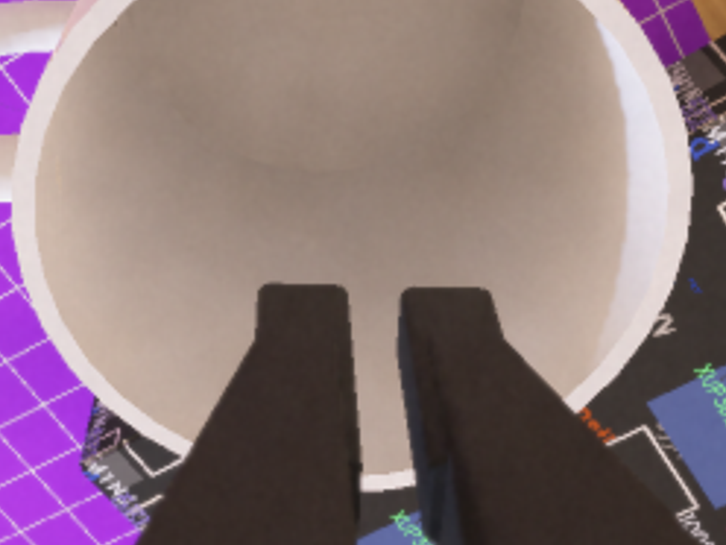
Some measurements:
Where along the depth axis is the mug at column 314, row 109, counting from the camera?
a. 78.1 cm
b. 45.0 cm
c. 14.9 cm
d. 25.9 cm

d. 25.9 cm

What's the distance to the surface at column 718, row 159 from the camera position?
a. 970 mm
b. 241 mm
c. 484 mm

b. 241 mm

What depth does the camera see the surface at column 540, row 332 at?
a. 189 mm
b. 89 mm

a. 189 mm

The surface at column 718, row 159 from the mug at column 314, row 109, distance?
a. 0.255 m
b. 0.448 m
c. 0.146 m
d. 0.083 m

d. 0.083 m

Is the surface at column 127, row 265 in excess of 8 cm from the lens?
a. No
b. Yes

b. Yes

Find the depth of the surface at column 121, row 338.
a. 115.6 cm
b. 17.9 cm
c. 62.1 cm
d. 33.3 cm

b. 17.9 cm

